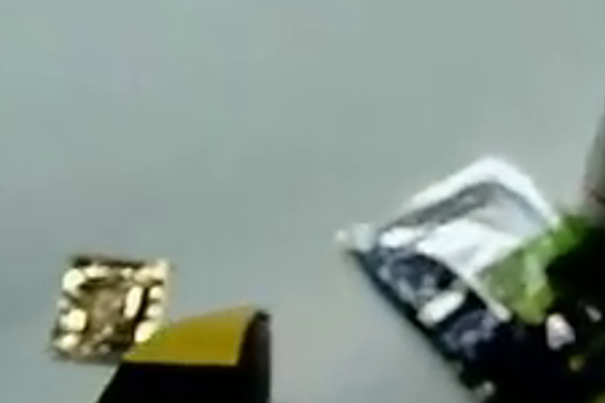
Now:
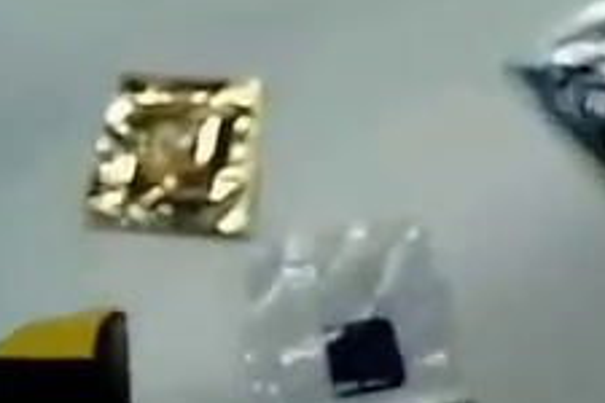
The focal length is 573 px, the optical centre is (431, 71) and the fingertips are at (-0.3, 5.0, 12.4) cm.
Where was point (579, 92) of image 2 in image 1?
[396, 267]
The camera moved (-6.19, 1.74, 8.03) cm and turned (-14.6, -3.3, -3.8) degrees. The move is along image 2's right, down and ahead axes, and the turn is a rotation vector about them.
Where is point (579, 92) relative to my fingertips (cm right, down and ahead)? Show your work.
In image 1: (396, 267)
Lens distortion: small
Corrected for the turn = (396, 267) rotated by (14.6, 3.3, 3.8) degrees = (423, 112)
Shift in x = 423 - 579 = -156 px
Pixels from centre = 423 - 431 = -8 px
Depth = (focal length * move right - pixels from centre * move ahead) / shift = (573 * (-6.19) - (-8) * 8.03) / (-156) = (-3546.87 - (-64.24)) / (-156) = -3482.63 / (-156) = 22.3 cm
Right of the camera = (x - centre x) * depth / focal length = (579 - 431) * 22.3 / 573 = 5.8 cm
Down from the camera = (y - centre y) * depth / focal length = (92 - 71) * 22.3 / 573 = 0.8 cm
From the fingertips = (right, down, depth) - fingertips = (5.8, 0.8, 22.3) - (-0.3, 5.0, 12.4) = (6.1, -4.2, 9.9) cm
Would closing now pinch that exact spot? no
